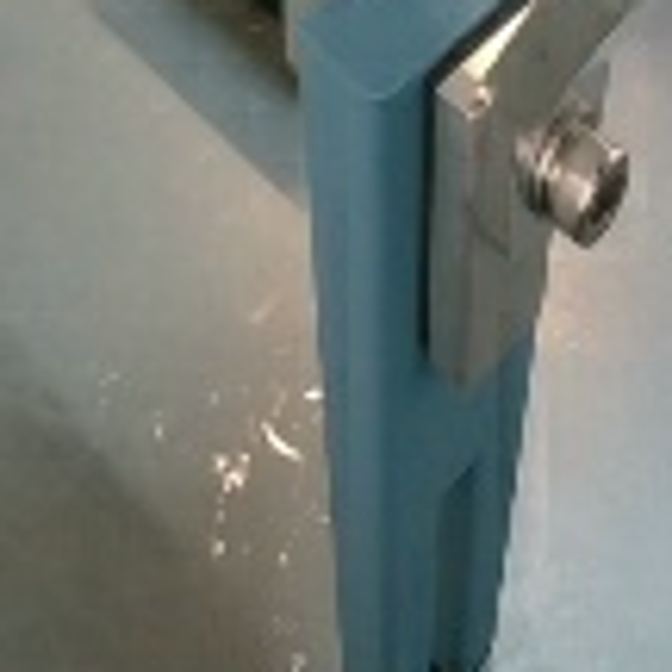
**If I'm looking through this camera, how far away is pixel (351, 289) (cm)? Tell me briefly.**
The camera is separated from pixel (351, 289) by 13.9 cm.

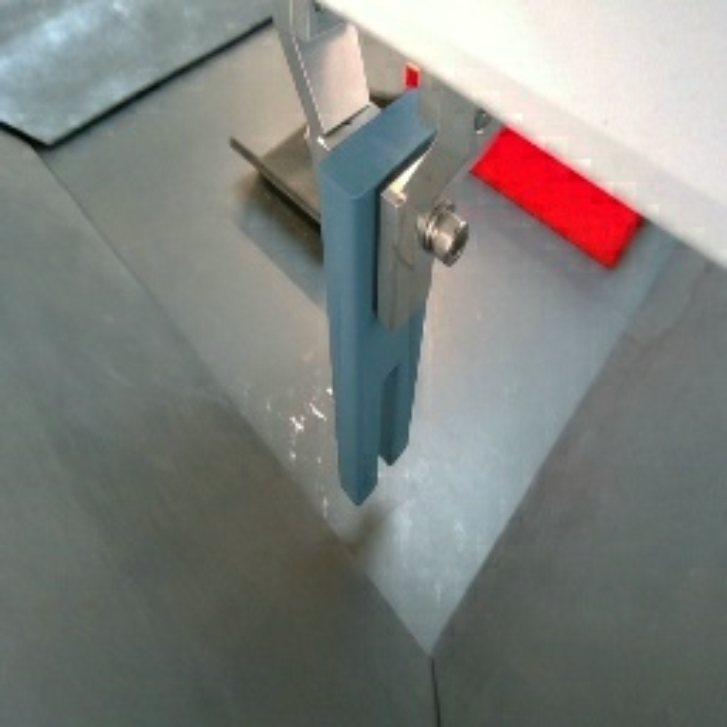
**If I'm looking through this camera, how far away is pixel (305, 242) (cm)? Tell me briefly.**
The camera is separated from pixel (305, 242) by 38.7 cm.

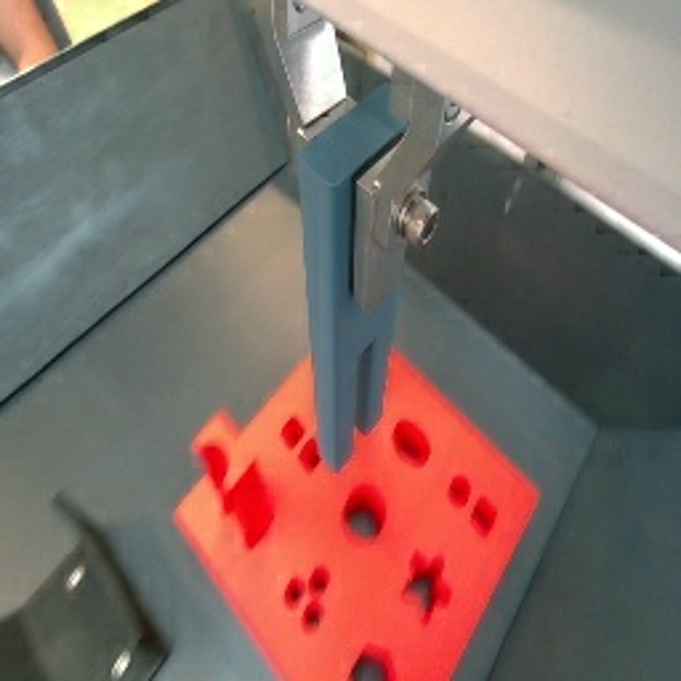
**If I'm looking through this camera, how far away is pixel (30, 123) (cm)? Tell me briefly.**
The camera is separated from pixel (30, 123) by 46.0 cm.

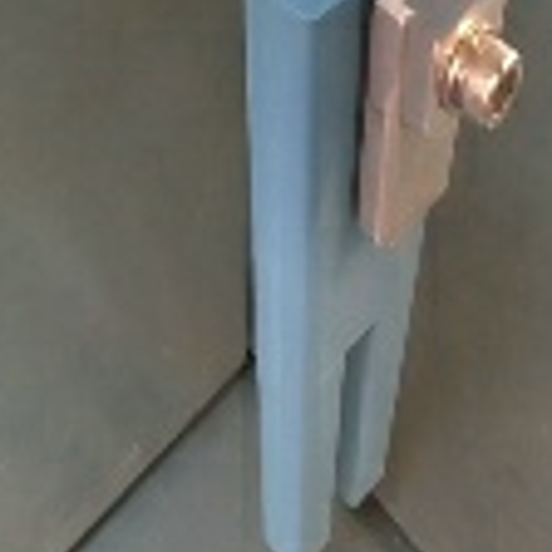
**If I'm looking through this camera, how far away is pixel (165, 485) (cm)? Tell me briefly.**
The camera is separated from pixel (165, 485) by 29.2 cm.

